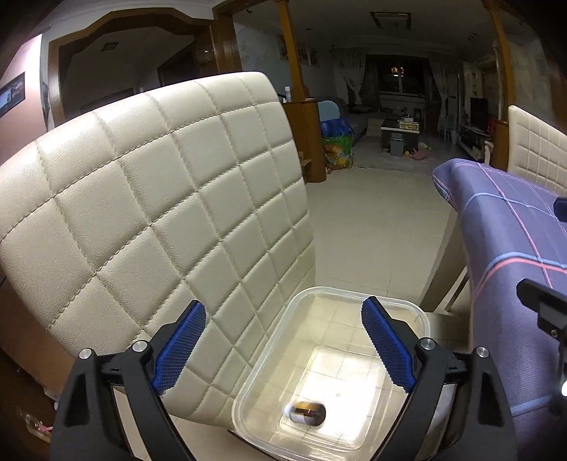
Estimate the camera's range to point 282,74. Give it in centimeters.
204.8 centimeters.
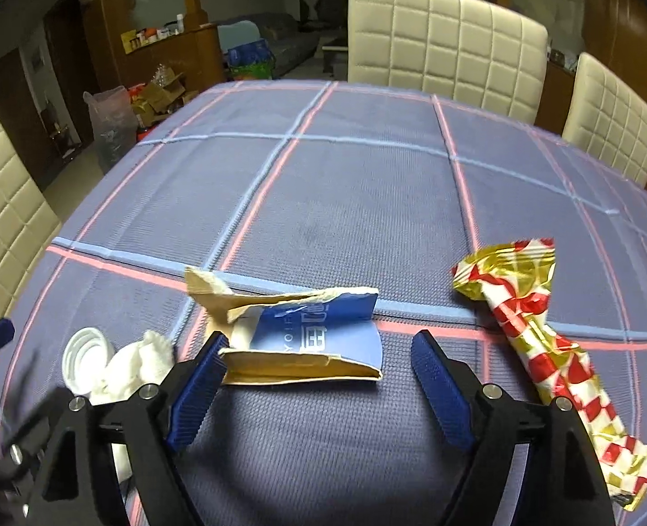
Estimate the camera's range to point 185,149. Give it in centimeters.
24.2 centimeters.
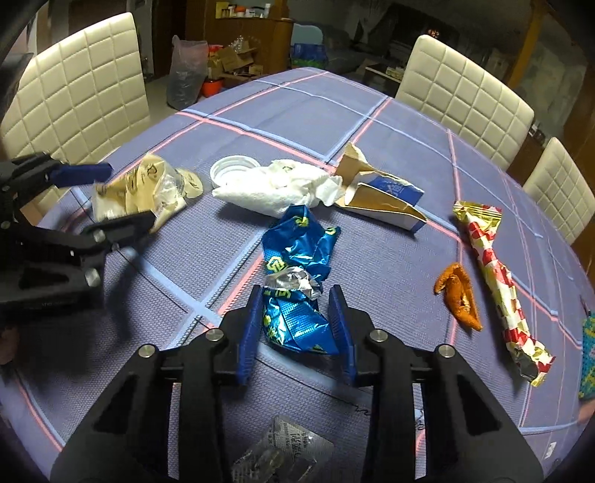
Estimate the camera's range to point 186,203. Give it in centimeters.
15.7 centimeters.
